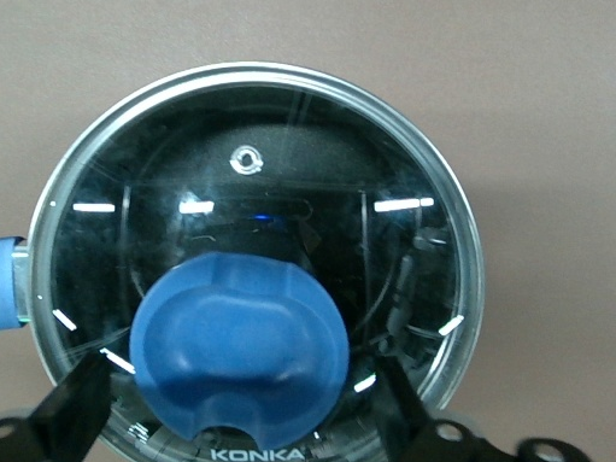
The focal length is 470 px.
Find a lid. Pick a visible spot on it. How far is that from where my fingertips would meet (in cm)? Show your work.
Where the fingertips would meet: at (243, 365), depth: about 16.4 cm
Lid: at (259, 159), depth: about 16.9 cm
Forward = object depth - fingertip depth = 16.9 - 16.4 = 0.5 cm
Right of the fingertips: about 0.6 cm
Down from the fingertips: about -7.3 cm
Distance = sqrt(forward^2 + right^2 + down^2) = sqrt(0.5^2 + 0.6^2 + (-7.3)^2) = 7.3 cm
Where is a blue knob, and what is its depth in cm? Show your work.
Pixel: (240, 346)
Edge pixels: (130, 335), (346, 364)
Span in the image = sqrt((346 - 130)^2 + (364 - 335)^2) = 218 px
Physical span: about 6.3 cm
Distance from the camera = focal length * physical span / span in the image = 470 * 6.3 / 218 = 13.6 cm
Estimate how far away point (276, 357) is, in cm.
13.1
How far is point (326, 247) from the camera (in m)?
0.17
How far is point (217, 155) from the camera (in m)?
0.17
